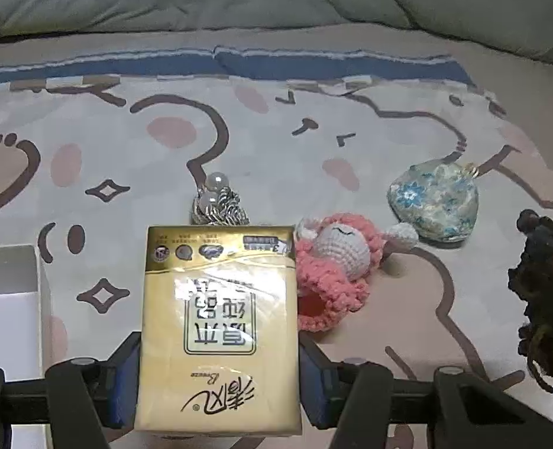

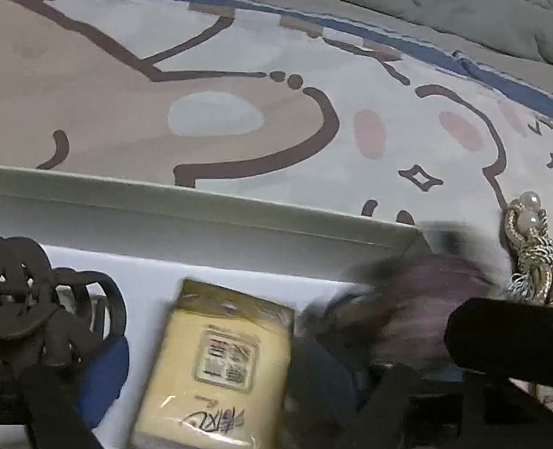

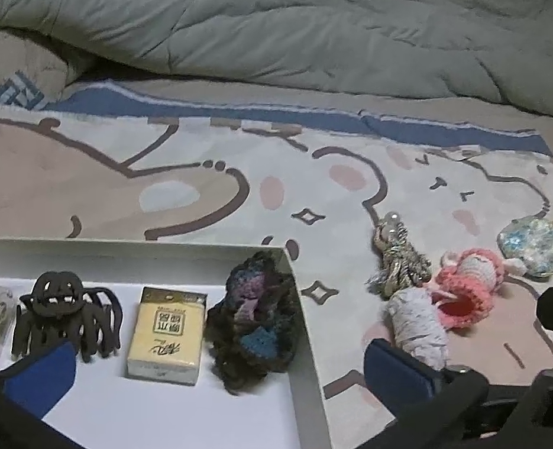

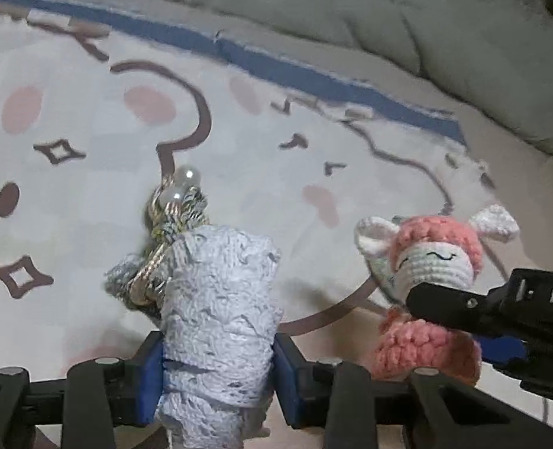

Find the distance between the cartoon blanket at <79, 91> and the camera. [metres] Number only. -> 0.312
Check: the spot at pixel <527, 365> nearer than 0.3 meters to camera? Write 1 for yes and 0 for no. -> 1
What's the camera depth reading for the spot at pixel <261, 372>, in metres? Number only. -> 0.130
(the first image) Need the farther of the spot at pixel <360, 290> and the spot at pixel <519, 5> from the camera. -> spot at pixel <519, 5>
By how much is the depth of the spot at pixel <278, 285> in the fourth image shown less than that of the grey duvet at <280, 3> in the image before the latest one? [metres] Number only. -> 0.434
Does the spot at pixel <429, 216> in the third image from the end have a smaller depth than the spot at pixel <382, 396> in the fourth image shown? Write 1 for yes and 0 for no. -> 0
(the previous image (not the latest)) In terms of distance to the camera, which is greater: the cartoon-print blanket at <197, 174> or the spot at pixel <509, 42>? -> spot at pixel <509, 42>
